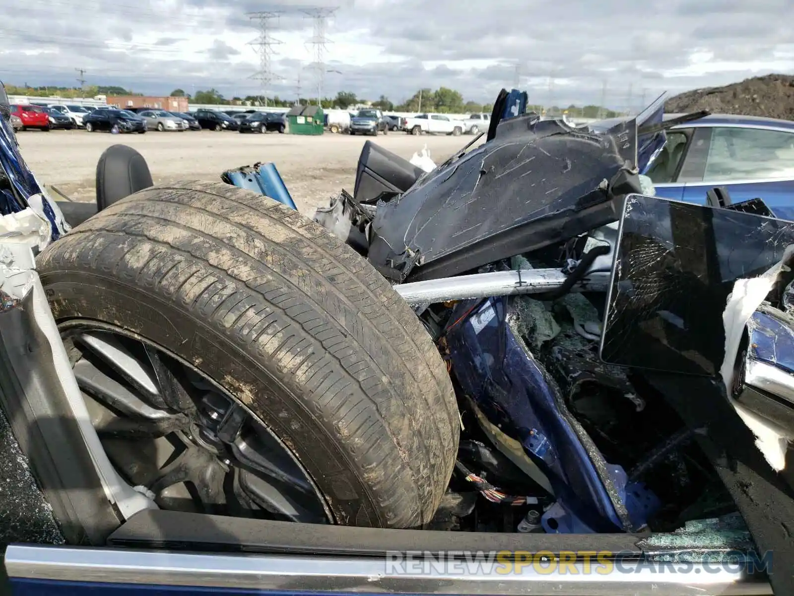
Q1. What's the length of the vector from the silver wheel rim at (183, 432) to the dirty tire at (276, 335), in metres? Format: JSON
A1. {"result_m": 0.238}

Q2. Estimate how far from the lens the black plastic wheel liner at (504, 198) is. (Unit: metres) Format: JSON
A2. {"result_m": 1.145}

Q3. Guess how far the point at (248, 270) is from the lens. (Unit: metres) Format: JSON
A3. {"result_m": 0.929}

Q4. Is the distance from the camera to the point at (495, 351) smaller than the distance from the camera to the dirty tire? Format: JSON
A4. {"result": false}

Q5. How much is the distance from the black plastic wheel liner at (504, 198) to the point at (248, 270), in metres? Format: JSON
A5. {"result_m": 0.484}

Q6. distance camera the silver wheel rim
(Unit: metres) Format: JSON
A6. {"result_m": 0.992}

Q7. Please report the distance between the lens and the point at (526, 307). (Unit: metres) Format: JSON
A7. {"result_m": 1.084}

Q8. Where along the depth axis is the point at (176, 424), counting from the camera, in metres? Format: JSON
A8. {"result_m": 0.985}

